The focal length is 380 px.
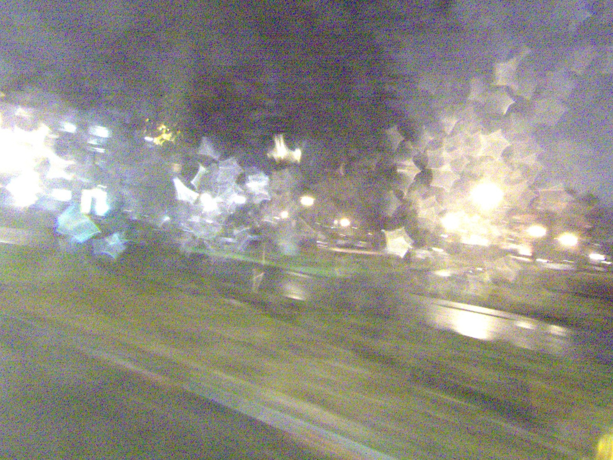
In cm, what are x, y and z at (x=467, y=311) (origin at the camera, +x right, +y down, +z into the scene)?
(392, 192, 919)

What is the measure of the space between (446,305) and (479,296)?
3.02m

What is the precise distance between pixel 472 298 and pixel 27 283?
425 inches

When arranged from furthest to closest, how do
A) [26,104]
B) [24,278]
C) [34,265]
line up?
[26,104] > [34,265] > [24,278]

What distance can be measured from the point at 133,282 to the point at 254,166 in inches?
594

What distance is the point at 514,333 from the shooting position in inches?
290

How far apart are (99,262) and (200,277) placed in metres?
2.88

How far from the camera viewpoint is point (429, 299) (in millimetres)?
10338

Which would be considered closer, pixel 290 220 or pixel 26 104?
pixel 290 220

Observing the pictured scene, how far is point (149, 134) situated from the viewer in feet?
68.2

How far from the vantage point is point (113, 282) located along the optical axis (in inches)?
271

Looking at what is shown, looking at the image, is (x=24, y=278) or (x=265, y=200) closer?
(x=24, y=278)

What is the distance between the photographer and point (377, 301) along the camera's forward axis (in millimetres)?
9157

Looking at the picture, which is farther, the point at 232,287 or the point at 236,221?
the point at 236,221

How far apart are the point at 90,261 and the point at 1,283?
145 inches

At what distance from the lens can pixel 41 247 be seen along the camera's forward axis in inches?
470

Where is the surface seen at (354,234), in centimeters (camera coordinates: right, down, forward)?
(339, 30, 2660)

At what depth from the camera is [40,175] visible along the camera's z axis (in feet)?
151

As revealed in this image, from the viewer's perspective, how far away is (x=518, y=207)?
76.2m

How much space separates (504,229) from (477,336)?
67.8m

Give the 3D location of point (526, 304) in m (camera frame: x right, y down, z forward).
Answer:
(6.62, 2.16, 11.38)

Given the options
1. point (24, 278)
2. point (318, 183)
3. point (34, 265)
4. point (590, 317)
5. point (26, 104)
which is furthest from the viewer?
point (26, 104)

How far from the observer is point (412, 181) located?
24.0 metres
